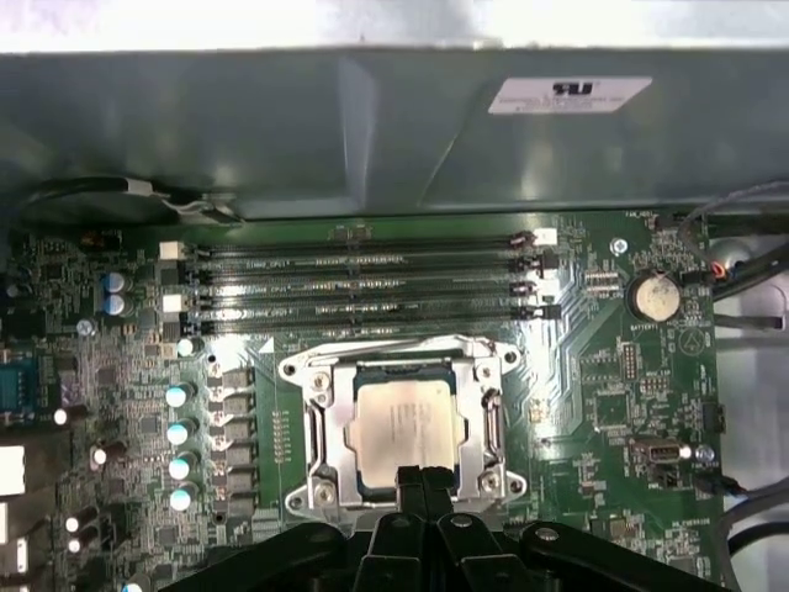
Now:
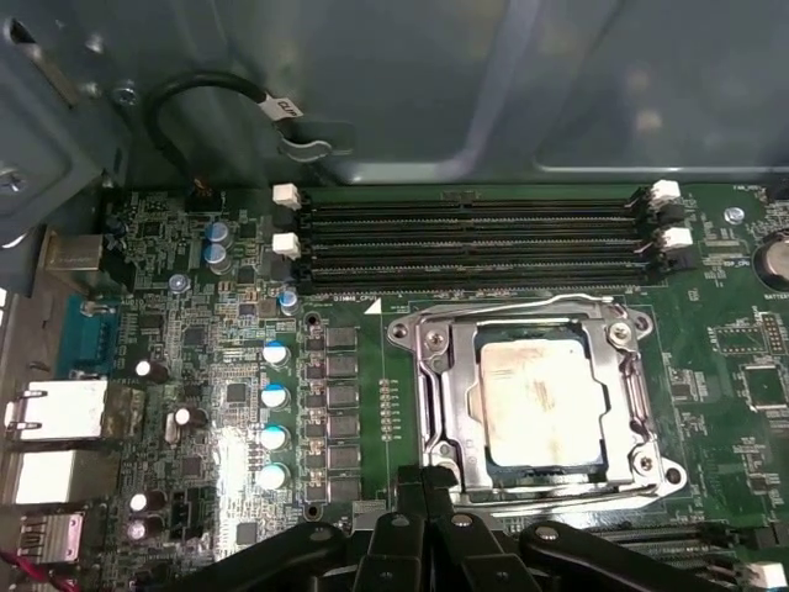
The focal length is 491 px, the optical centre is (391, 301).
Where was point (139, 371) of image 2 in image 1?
[58, 420]
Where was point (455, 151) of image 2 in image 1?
[340, 193]
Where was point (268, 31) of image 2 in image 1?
[107, 155]
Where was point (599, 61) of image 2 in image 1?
[453, 163]
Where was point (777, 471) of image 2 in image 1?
[605, 479]
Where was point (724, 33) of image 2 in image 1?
[571, 150]
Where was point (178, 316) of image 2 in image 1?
[90, 358]
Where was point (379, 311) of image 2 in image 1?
[271, 350]
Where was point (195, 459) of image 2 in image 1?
[119, 480]
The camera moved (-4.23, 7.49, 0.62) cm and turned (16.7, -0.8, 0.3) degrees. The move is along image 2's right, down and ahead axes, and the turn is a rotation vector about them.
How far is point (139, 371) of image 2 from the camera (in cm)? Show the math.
Same point in image 1: (58, 420)
Lens distortion: small
Corrected for the turn = (58, 420) rotated by (-16.7, 0.8, -0.3) degrees = (28, 588)
Disparity in y = 588 - 371 = 217 px
Pixels from centre = 588 - 301 = 287 px
Depth = (focal length * move down - pixels from centre * move ahead) / disparity = (491 * 7.49 - 287 * 0.62) / 217 = (3677.59 - 177.94) / 217 = 3499.65 / 217 = 16.1 cm
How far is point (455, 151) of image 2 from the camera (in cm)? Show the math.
Same point in image 1: (340, 193)
Lens distortion: small
Corrected for the turn = (340, 193) rotated by (-16.7, 0.8, -0.3) degrees = (348, 338)
Disparity in y = 338 - 151 = 187 px
Pixels from centre = 338 - 301 = 37 px
Depth = (focal length * move down - pixels from centre * move ahead) / disparity = (491 * 7.49 - 37 * 0.62) / 187 = (3677.59 - 22.94) / 187 = 3654.65 / 187 = 19.5 cm
